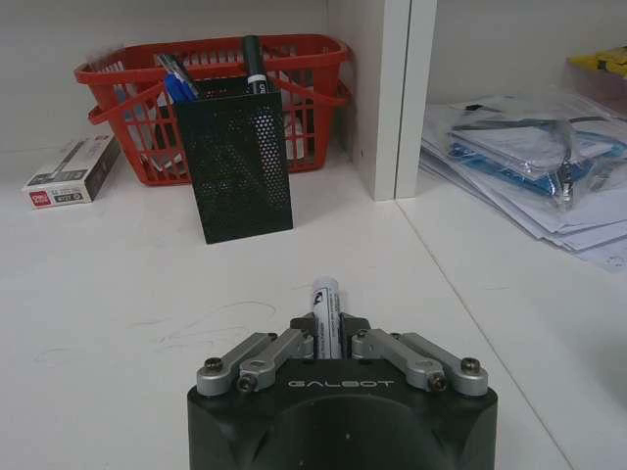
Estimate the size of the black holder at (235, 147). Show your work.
True size ≈ 12.9 cm
Endpoints: (223, 79), (252, 235)
Size in the image = √((252 − 223)² + (235 − 79)²) = 159 px
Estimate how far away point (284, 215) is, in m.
0.31
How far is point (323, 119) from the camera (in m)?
0.37
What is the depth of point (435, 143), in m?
0.39
